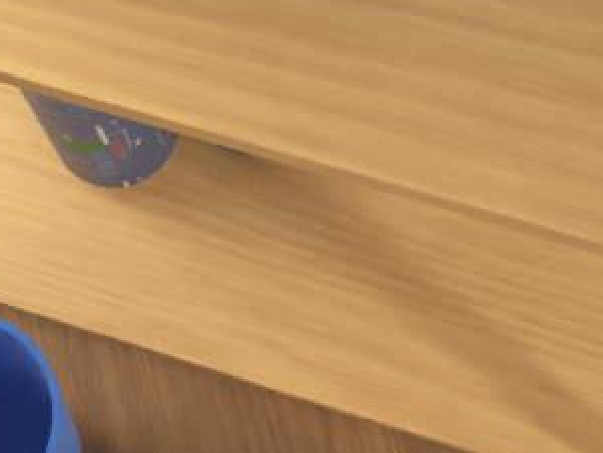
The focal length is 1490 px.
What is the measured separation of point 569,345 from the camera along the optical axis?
23.62 inches

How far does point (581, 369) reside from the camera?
0.597 metres

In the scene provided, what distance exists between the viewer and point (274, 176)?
2.045 ft

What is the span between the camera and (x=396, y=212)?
24.31 inches

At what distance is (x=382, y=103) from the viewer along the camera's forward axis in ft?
0.987

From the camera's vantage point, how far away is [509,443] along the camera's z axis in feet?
1.936

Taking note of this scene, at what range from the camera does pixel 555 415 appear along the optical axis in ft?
1.944
